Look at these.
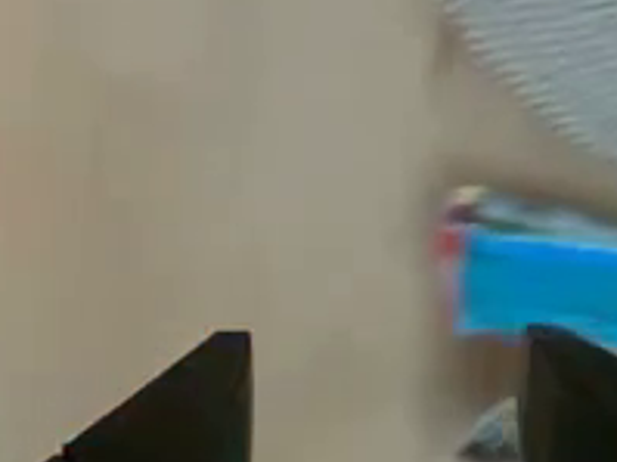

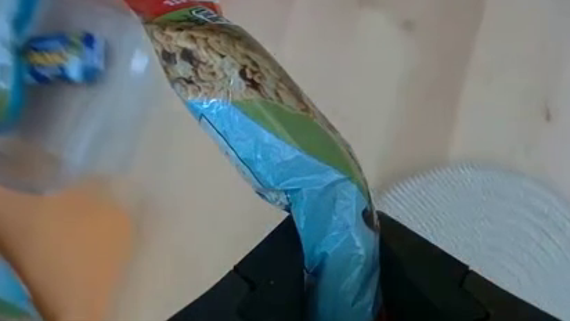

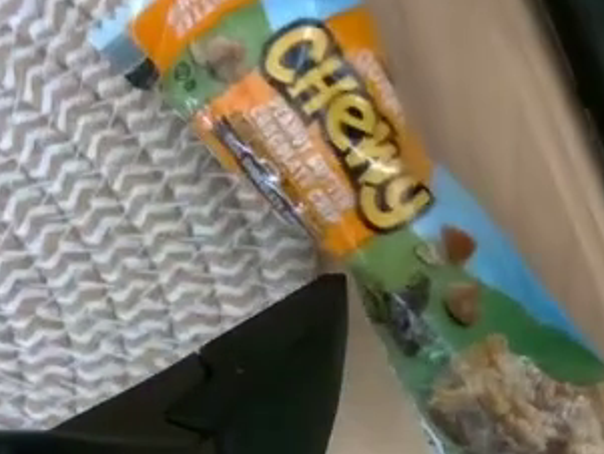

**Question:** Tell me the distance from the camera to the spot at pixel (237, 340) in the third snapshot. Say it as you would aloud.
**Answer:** Eighty-four millimetres

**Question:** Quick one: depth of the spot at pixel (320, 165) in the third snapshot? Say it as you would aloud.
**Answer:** One hundred thirteen millimetres

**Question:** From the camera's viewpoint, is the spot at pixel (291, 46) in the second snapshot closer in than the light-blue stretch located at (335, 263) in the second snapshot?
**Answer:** No

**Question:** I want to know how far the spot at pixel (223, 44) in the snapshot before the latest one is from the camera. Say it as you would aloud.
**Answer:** Ninety-five millimetres

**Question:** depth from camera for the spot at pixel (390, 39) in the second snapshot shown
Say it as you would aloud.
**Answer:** Three hundred sixty-two millimetres

